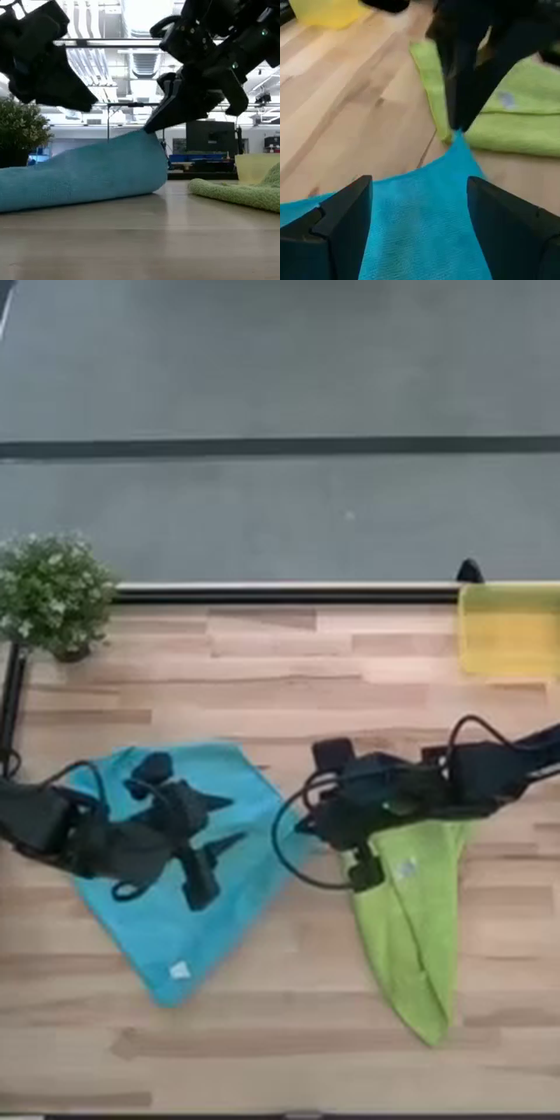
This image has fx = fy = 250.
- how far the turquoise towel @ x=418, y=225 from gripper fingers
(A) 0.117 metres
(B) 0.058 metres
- (A)
